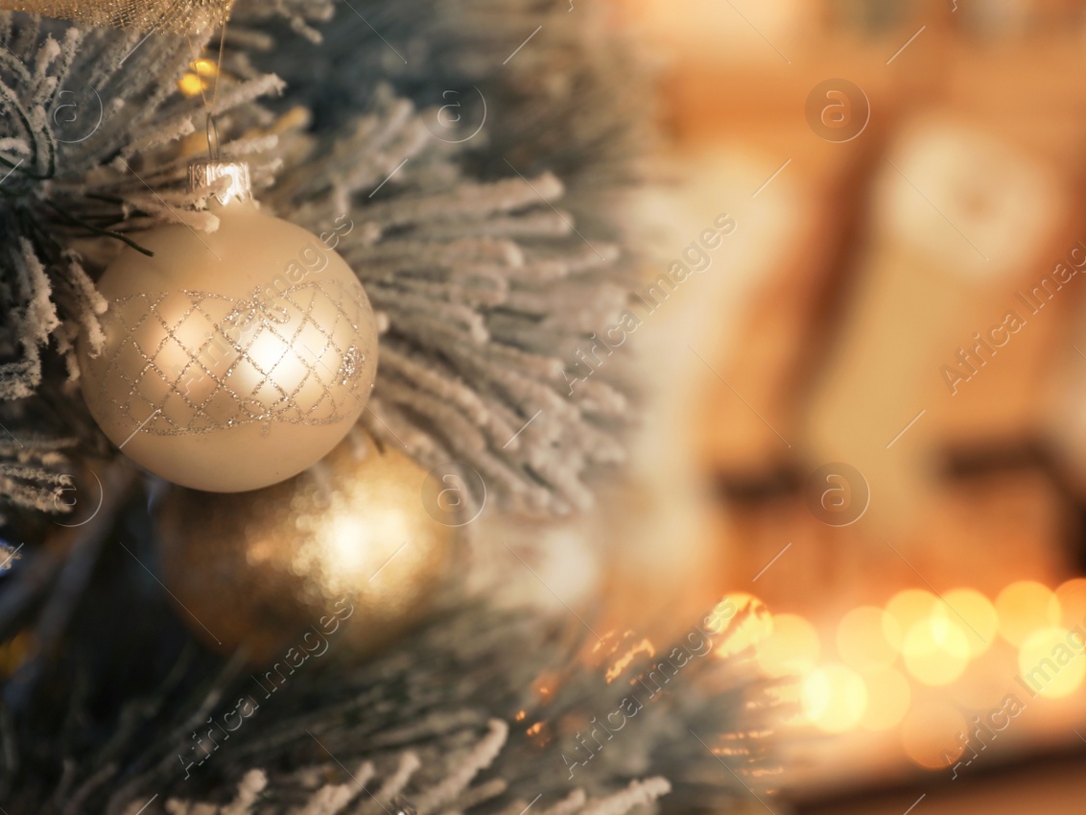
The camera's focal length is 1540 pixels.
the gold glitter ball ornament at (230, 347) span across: 2.4 inches
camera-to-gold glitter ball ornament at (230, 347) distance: 12.8 inches
